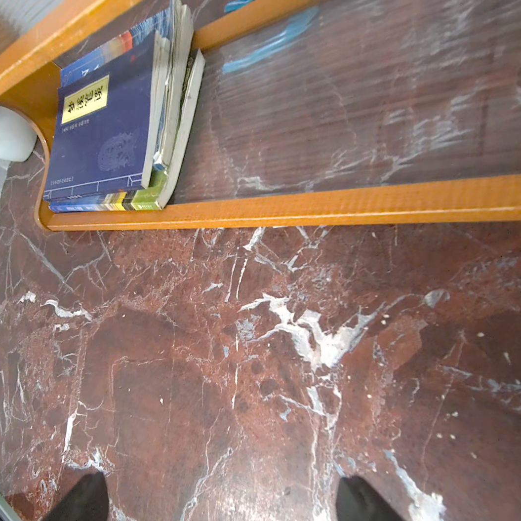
1. Checking: how far is the bookshelf @ (482, 183) from my camera right now (centimeters)?
Approx. 16.5 centimeters.
2. lateral delta fingertips to the bookshelf @ (482, 183)
Use centimeters.
12.8 centimeters right.
